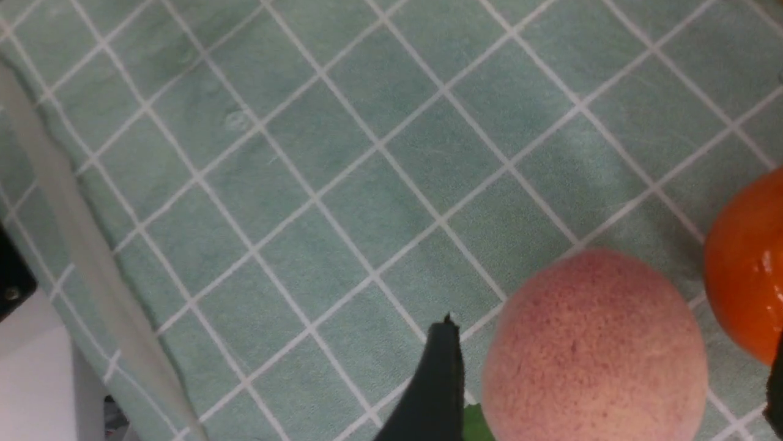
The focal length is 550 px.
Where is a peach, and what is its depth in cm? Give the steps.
Position in the image: (596, 348)
Edges: (491, 344), (703, 344)
Apparent size = 703 - 491 = 212 px
Real size ≈ 7.1 cm
Distance = focal length × real size / apparent size = 550 × 7.1 / 212 = 18.4 cm
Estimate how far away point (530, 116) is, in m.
0.262
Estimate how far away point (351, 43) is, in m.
0.284
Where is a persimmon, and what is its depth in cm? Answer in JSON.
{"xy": [746, 269], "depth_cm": 19.2}
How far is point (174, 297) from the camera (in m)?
0.290
